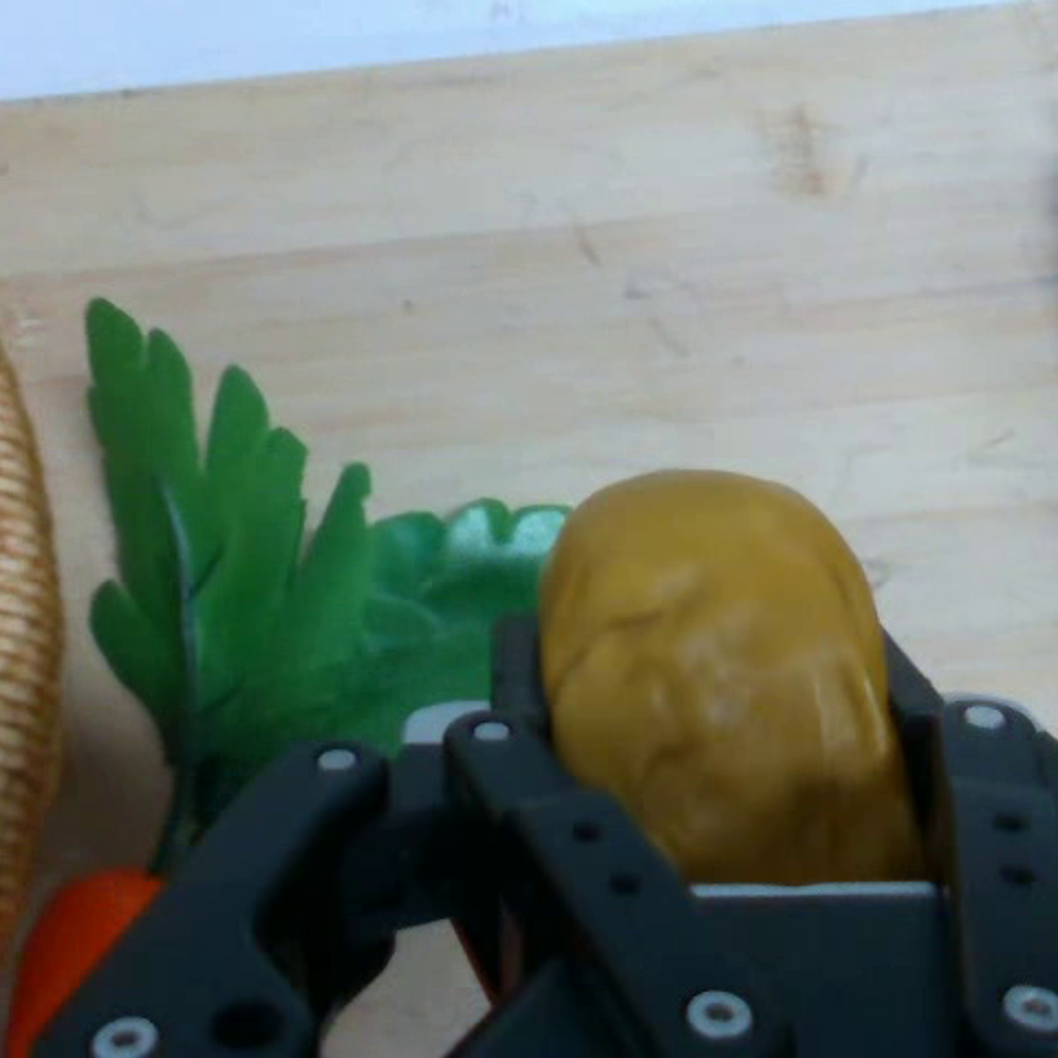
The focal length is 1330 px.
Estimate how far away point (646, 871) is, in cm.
11.0
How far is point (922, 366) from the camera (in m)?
0.28
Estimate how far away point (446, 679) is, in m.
0.25
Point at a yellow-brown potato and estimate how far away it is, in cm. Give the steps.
Pixel: (715, 638)
Opposite edges: (552, 717), (882, 657)
Apparent size = sqrt((882 - 552)^2 + (717 - 657)^2) = 335 px
Actual size: about 4.0 cm
Distance = focal length * actual size / apparent size = 1330 * 4.0 / 335 = 15.9 cm
